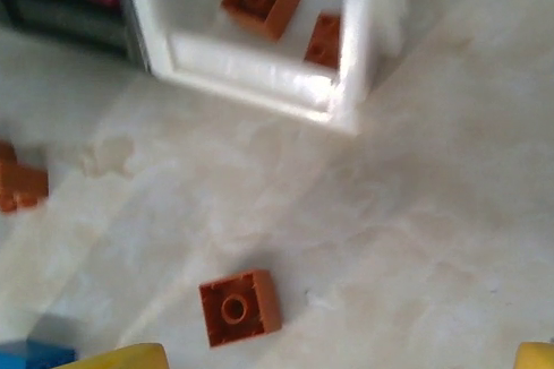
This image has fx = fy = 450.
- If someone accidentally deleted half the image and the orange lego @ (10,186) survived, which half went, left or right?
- Right
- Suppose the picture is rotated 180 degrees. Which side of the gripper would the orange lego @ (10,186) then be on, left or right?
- Right
